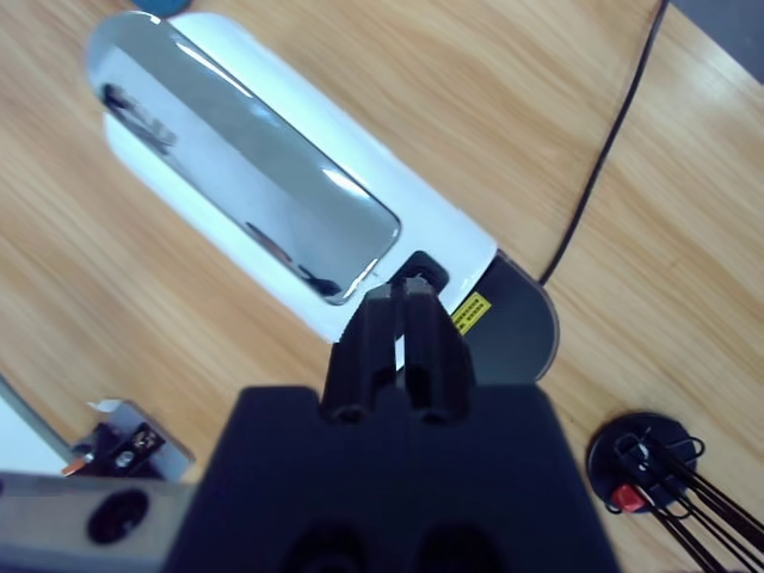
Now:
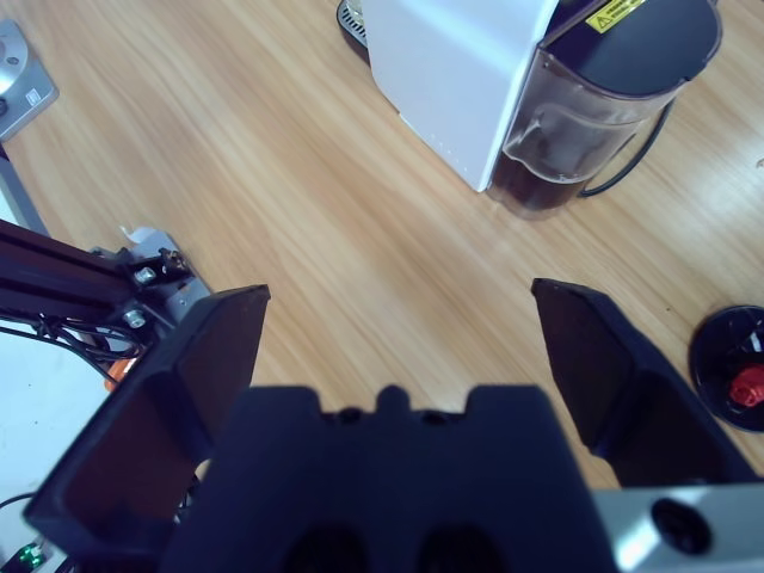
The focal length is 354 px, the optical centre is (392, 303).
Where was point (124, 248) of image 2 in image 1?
[100, 424]
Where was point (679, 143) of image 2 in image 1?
[586, 255]
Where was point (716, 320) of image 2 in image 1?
[612, 427]
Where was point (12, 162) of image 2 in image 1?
out of view
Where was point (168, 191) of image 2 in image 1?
[117, 360]
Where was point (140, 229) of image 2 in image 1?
[106, 401]
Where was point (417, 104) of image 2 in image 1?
hidden
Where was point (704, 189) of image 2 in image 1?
[609, 302]
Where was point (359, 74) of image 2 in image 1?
hidden
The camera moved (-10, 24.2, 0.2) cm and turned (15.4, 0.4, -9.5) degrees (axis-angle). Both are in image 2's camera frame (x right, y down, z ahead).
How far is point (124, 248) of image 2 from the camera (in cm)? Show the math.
Match in image 1: (100, 424)
Lens distortion: small
Without the rotation = (100, 424) rotated by (-15.4, -0.4, 9.5) degrees = (33, 484)
Shift in y = 484 - 248 = 236 px
Pixels from centre = 484 - 303 = 181 px
Depth = (focal length * move down - pixels from centre * move ahead) / shift = (354 * 24.2 - 181 * 0.2) / 236 = (8566.8 - 36.2) / 236 = 8530.6 / 236 = 36.1 cm
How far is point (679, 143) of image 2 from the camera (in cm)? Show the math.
Match in image 1: (586, 255)
Lens distortion: small
Without the rotation = (586, 255) rotated by (-15.4, -0.4, 9.5) degrees = (582, 383)
Shift in y = 383 - 143 = 240 px
Pixels from centre = 383 - 303 = 80 px
Depth = (focal length * move down - pixels from centre * move ahead) / shift = (354 * 24.2 - 80 * 0.2) / 240 = (8566.8 - 16) / 240 = 8550.8 / 240 = 35.6 cm
